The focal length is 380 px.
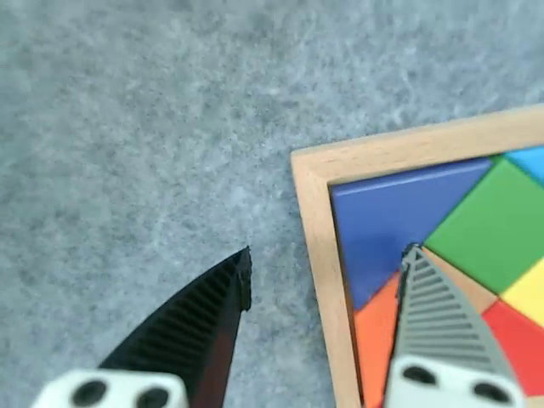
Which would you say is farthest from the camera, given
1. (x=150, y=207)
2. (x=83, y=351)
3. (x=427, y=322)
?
(x=83, y=351)

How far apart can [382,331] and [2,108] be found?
0.152 m

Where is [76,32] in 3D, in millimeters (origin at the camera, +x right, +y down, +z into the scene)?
(-58, -51, 115)

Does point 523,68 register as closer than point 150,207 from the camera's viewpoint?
Yes

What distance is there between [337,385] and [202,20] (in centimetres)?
14.1

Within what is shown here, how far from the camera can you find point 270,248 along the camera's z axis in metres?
0.141

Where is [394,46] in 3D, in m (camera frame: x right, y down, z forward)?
(0.036, -0.046, 0.111)

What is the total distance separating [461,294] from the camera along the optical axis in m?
0.097

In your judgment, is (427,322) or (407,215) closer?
(427,322)

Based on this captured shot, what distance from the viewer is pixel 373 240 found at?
0.128m

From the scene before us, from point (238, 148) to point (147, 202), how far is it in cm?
3.9

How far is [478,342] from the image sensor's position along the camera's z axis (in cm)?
8.2

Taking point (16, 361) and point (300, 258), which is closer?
point (300, 258)

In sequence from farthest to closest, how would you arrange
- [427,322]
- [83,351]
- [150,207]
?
[83,351] > [150,207] > [427,322]

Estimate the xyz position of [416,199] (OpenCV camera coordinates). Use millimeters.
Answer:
(46, -1, 121)

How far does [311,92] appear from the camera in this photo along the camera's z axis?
0.118 metres

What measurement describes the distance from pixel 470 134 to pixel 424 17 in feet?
0.117

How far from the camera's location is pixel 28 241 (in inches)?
5.73

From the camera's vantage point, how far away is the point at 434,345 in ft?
0.270

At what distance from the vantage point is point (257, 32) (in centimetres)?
11.2

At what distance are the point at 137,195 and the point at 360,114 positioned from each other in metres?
0.080

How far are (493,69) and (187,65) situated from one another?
0.090 m

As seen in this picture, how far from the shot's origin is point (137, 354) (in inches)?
3.30
